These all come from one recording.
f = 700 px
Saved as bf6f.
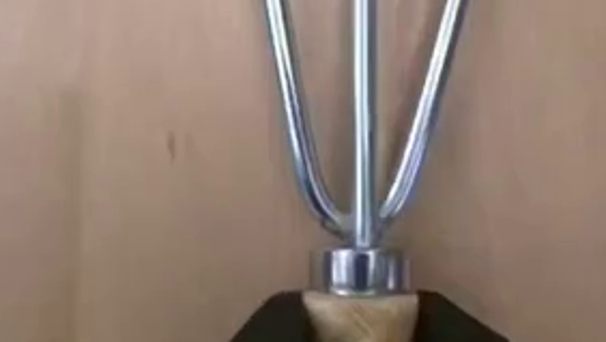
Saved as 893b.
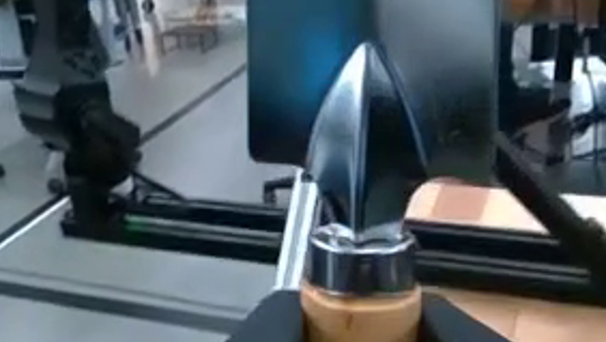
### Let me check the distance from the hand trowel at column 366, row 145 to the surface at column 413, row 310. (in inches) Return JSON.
{"estimate_in": 0.9}

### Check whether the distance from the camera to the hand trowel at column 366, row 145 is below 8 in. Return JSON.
{"estimate": true}

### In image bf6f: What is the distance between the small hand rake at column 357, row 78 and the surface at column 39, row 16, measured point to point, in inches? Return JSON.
{"estimate_in": 1.9}

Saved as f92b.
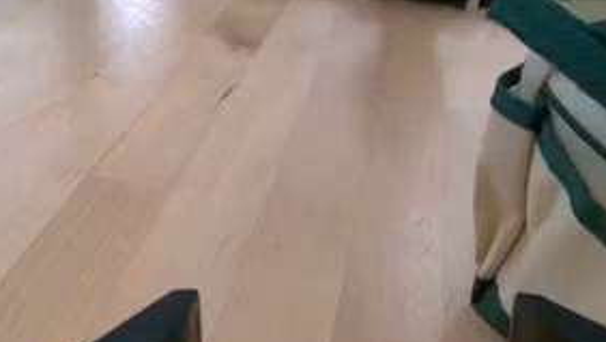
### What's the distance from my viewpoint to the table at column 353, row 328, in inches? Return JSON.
{"estimate_in": 11.2}

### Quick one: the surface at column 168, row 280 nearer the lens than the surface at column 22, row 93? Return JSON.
{"estimate": true}

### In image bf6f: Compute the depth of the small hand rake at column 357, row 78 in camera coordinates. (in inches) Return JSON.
{"estimate_in": 4.1}

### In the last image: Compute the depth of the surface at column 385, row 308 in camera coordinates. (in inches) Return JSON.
{"estimate_in": 11.7}

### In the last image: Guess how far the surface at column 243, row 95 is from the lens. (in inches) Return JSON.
{"estimate_in": 18.0}

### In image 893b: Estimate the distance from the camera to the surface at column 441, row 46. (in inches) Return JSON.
{"estimate_in": 3.8}

